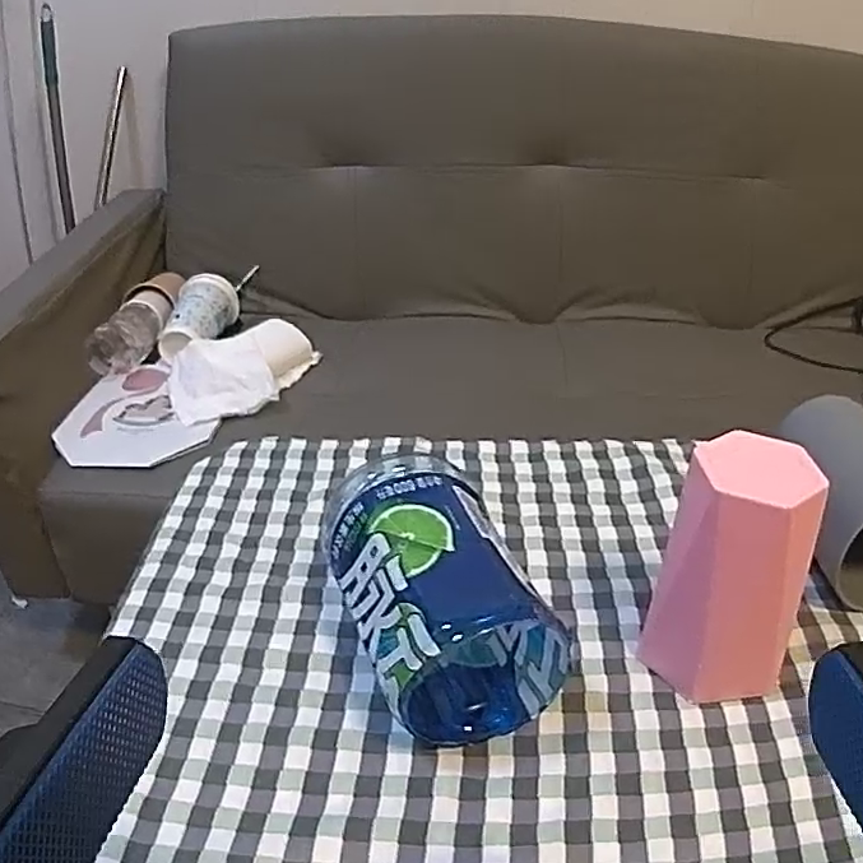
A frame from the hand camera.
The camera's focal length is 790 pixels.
With the gripper camera view in mind, would the blue cut-off bottle cup at [446, 597] be narrower than 4 centimetres? Format: JSON
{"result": false}
With the pink faceted cup at [729, 571] as reference, answer right or left: where is the blue cut-off bottle cup at [446, 597] in the image? Format: JSON
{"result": "left"}
